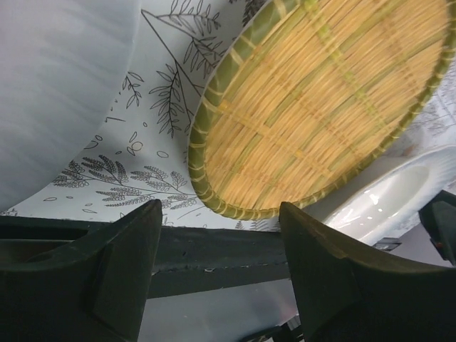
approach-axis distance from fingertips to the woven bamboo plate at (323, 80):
6.0 cm
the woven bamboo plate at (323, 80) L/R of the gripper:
right
